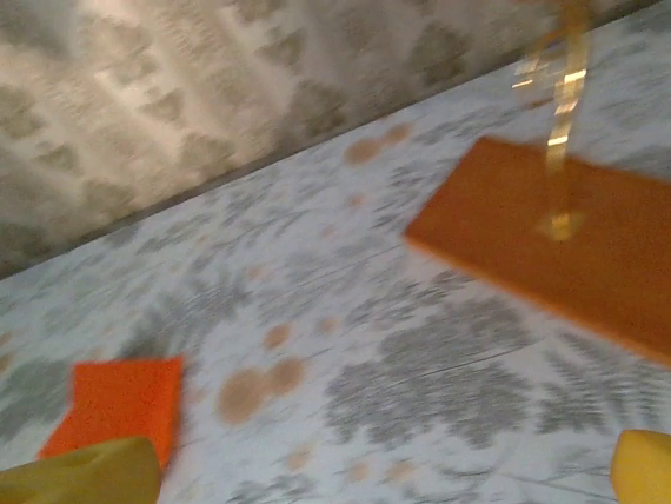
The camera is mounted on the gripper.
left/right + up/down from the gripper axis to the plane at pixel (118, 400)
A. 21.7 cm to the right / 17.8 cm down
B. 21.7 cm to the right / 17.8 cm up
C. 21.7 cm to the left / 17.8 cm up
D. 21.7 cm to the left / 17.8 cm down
D
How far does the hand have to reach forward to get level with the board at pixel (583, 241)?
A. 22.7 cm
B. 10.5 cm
A
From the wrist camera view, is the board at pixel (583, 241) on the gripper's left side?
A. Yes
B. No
B
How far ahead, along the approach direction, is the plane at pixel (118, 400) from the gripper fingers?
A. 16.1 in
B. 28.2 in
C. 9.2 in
C
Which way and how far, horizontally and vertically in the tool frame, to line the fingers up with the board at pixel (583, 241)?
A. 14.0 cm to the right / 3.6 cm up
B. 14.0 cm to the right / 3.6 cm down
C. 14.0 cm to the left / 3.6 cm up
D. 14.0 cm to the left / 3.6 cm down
B
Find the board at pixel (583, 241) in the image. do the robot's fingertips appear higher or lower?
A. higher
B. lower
B
